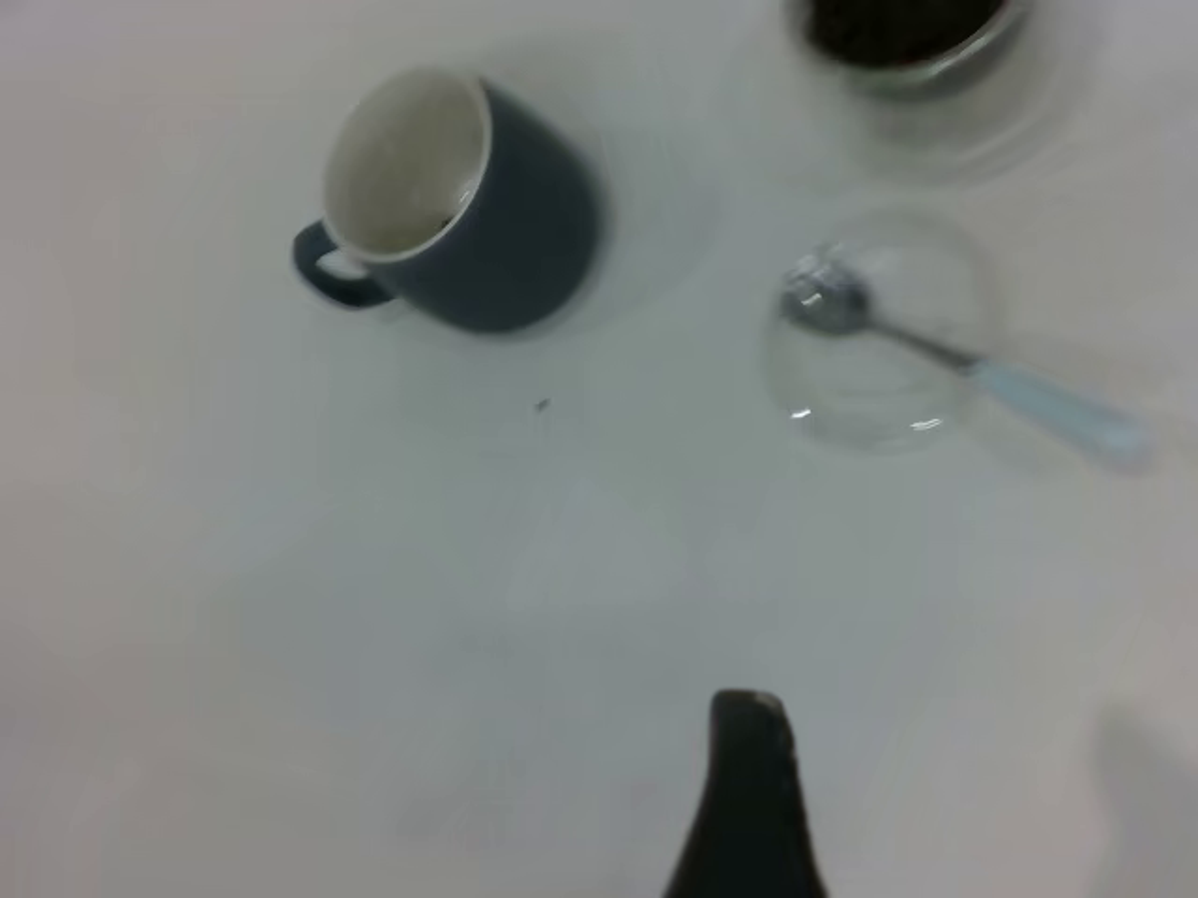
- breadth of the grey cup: 0.114 metres
